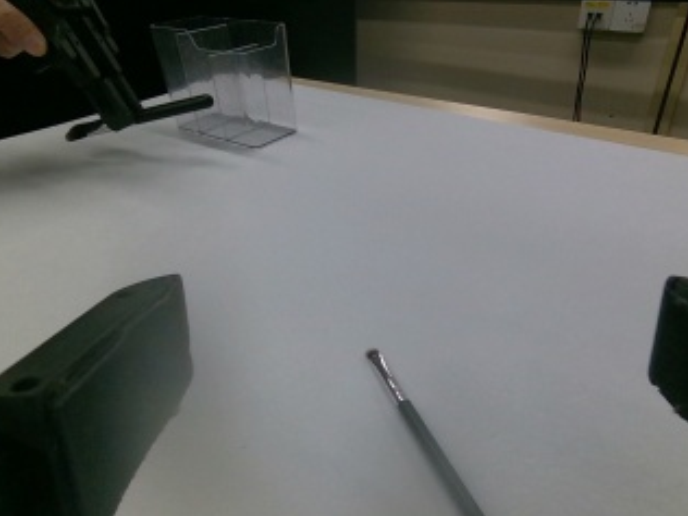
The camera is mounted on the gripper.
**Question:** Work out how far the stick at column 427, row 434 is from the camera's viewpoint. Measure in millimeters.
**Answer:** roughly 181 millimeters

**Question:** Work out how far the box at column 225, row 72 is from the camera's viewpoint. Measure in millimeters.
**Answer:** roughly 423 millimeters

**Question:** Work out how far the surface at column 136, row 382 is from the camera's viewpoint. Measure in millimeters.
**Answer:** roughly 71 millimeters

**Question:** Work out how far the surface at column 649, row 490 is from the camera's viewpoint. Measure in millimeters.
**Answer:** roughly 155 millimeters

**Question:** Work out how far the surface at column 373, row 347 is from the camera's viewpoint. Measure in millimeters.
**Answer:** roughly 226 millimeters

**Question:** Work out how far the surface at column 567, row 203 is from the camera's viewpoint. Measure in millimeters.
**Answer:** roughly 324 millimeters

